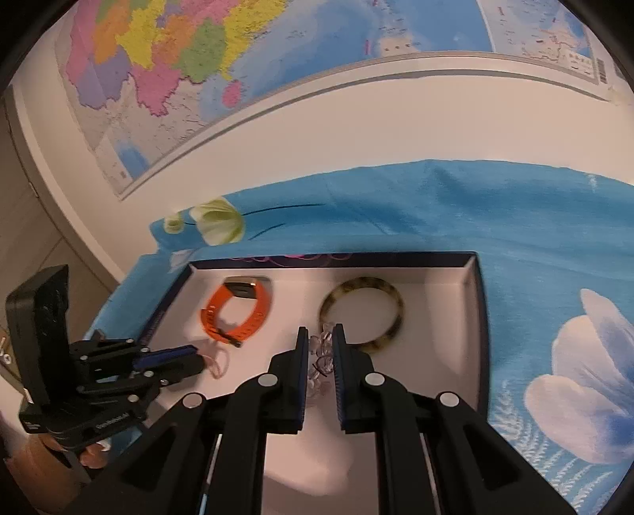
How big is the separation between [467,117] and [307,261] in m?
0.20

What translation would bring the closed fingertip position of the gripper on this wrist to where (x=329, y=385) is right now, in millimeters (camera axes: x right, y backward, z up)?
(6, -11, -33)

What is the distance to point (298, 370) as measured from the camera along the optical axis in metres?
0.08

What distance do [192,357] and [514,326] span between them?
0.770ft

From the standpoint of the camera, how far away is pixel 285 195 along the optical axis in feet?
0.93

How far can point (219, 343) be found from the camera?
7.82 inches

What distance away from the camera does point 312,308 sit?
0.19 metres

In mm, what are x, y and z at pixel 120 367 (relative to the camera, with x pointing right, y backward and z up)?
(-173, -148, -82)

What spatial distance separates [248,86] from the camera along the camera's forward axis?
202mm

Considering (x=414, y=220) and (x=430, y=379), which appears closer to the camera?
(x=430, y=379)

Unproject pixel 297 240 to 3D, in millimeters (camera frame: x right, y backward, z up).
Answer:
(-24, -275, 39)

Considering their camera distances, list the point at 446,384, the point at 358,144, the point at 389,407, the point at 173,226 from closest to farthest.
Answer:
the point at 389,407 < the point at 446,384 < the point at 358,144 < the point at 173,226

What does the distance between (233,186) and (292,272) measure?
20.0 centimetres

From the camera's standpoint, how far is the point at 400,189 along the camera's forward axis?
223mm

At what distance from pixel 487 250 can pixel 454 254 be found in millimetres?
50

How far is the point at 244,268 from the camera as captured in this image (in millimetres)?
233

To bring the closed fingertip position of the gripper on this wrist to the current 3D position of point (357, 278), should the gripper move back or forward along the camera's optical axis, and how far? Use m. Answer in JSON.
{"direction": "forward", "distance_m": 0.057}

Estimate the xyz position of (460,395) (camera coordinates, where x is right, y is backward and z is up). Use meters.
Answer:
(0.080, -0.108, -0.069)

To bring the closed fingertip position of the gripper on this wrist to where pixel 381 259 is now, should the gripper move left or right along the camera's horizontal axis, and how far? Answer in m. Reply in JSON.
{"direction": "right", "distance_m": 0.044}

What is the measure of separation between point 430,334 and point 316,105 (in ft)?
0.76

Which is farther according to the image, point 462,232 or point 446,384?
point 462,232

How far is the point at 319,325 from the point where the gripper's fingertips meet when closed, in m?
0.04

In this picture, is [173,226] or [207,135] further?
[173,226]

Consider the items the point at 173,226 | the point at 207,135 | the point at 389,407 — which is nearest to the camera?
the point at 389,407

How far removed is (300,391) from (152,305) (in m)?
0.32

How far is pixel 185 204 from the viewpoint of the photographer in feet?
1.29

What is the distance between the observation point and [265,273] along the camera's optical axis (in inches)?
8.80
